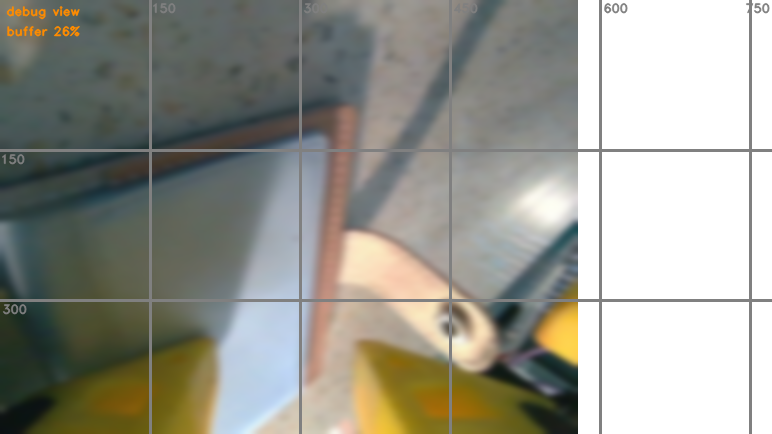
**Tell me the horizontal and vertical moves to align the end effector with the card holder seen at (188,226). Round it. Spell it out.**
Left: two centimetres / up: four centimetres

